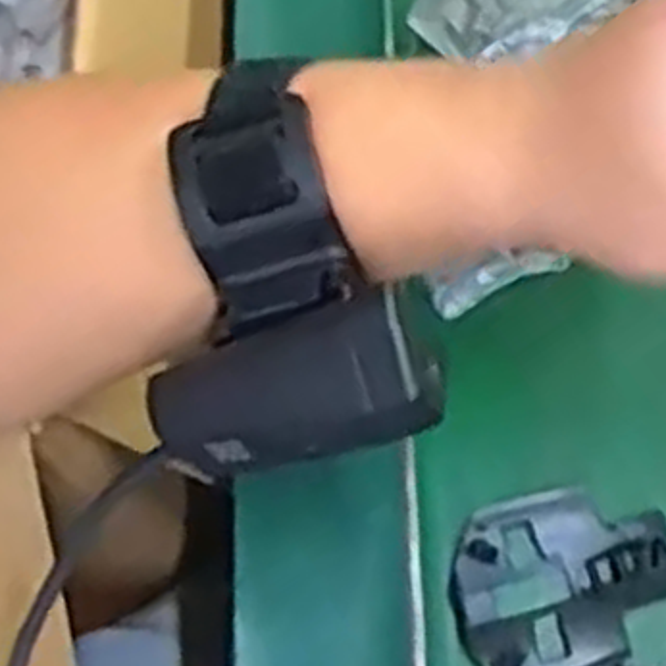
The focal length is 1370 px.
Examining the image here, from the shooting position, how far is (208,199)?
32.6 cm

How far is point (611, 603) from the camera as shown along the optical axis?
1.341ft

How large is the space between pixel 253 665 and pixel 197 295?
0.411 feet

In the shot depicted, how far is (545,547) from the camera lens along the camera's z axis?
1.363ft

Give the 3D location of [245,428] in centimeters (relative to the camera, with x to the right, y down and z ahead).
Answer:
(-2.1, 2.3, 33.4)

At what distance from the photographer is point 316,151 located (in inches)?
12.87

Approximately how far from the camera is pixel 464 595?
41.4 centimetres

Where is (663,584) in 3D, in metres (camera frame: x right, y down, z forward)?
(0.098, 0.074, 0.408)

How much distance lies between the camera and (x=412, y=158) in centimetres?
32.5

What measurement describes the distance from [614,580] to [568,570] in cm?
1.4

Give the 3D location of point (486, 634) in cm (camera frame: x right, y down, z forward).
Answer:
(4.5, 8.7, 40.6)

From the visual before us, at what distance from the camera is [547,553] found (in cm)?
41.5

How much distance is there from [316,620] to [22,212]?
15.4cm

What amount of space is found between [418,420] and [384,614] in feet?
0.362

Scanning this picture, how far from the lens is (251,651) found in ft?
1.352

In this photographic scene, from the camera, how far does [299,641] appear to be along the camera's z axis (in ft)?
1.355

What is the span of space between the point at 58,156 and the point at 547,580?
7.52 inches
